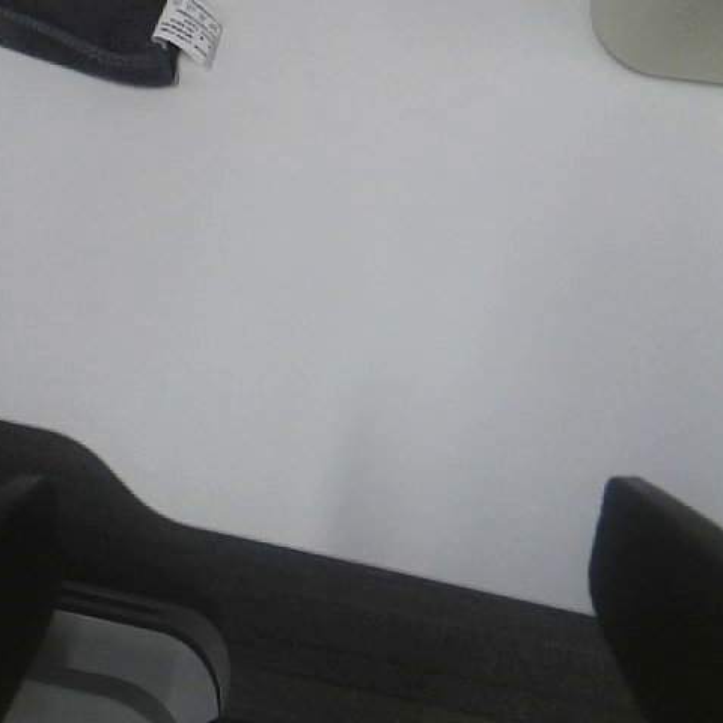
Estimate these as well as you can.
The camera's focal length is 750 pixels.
How far forward must the end effector still travel before its fingertips draw level with the tag at (189, 29)?
Answer:
24.9 centimeters in the pointing direction.
In the wrist-mounted camera's picture, how far above or below the tool's aim does the tag at (189, 29) appear?
Answer:
I'd say 7.9 centimeters up.
Where is the tag at (189, 29) left-right relative to the gripper fingers, and how far?
Answer:
5.4 centimeters to the left.
